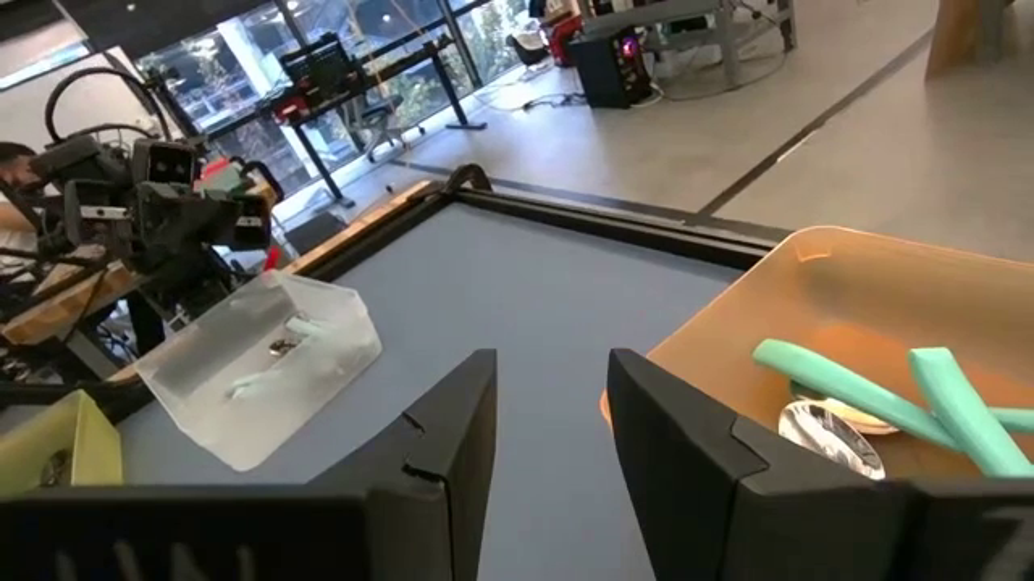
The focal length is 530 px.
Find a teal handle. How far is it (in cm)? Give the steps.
Pixel: (963, 413)
Endpoints: (946, 431), (984, 404)
Apparent size = √((984 - 946)² + (431 - 404)²) = 47 px
Real size ≈ 2.0 cm
Distance from the camera = focal length × real size / apparent size = 530 × 2.0 / 47 = 22.6 cm
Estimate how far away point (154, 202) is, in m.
0.48
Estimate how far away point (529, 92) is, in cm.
496.4
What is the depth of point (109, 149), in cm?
52.6
